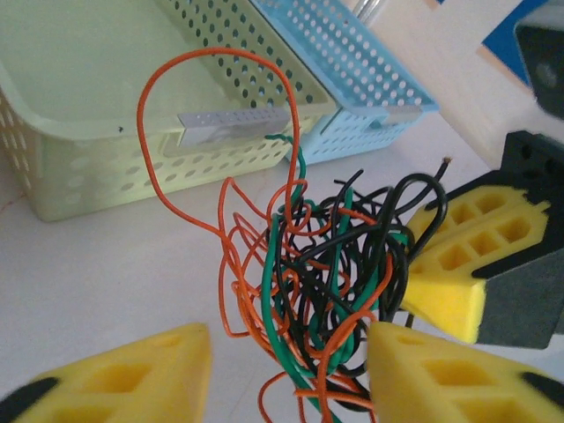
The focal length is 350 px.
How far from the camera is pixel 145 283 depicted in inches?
7.85

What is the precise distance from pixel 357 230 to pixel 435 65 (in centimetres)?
68.9

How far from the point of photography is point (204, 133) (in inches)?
7.16

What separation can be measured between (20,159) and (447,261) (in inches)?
7.73

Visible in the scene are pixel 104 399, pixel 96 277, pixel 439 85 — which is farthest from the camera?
pixel 439 85

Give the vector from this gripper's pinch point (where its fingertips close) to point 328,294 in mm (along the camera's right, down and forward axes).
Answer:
(14, -6, 25)

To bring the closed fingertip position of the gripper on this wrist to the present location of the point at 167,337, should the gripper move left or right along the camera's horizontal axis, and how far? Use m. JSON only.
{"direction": "left", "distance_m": 0.029}

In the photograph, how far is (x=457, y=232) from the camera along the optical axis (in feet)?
0.46

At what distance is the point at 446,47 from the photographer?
66.3cm

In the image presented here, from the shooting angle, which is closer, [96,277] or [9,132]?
[9,132]

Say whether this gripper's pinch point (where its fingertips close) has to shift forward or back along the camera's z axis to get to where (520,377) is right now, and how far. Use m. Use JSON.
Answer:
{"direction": "back", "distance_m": 0.031}

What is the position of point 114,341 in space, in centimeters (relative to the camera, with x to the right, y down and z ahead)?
(-8.5, 6.6, 17.4)

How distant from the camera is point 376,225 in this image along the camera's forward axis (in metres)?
0.13

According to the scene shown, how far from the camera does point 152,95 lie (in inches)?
11.39

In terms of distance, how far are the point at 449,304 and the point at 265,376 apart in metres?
0.12

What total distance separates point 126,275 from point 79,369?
0.453 feet

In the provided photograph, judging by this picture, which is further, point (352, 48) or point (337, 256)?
point (352, 48)

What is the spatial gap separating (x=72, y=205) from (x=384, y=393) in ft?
0.59

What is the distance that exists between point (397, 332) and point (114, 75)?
0.29m

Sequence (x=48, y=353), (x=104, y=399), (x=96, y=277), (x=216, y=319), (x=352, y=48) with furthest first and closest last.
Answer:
(x=352, y=48)
(x=216, y=319)
(x=96, y=277)
(x=48, y=353)
(x=104, y=399)

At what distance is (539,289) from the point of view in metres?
0.12

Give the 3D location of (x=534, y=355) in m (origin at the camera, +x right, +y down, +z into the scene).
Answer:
(0.258, 0.148, 0.352)

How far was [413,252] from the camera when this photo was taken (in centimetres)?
13.7

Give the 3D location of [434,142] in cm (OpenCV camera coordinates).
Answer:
(24.9, -11.2, 56.4)

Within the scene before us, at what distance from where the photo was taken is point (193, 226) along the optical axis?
9.40 inches

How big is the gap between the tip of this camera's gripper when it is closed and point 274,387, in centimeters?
12.8

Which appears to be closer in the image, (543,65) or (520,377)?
(520,377)
